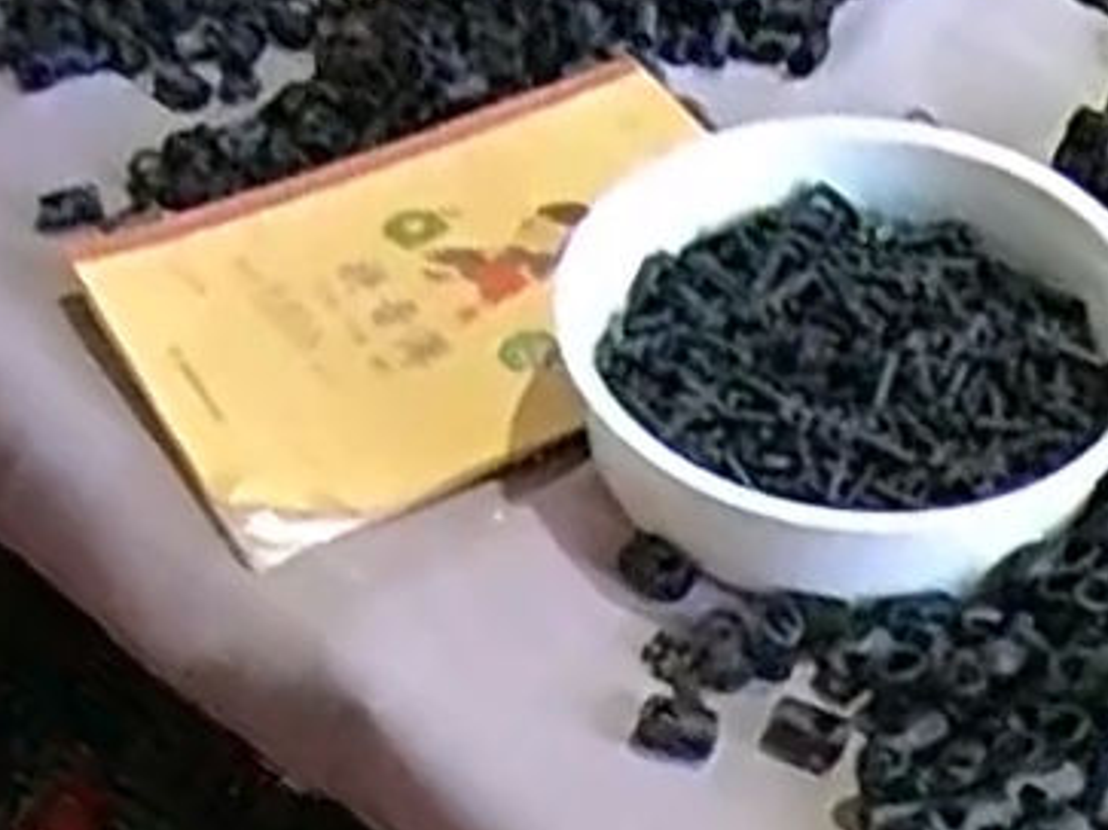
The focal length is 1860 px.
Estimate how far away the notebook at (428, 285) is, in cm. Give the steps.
Edges: (103, 337), (706, 131)
Real size ≈ 19.5 cm
Size in the image = √((706 − 103)² + (337 − 131)²) = 637 px
Depth = focal length × real size / size in the image = 1860 × 19.5 / 637 = 56.9 cm
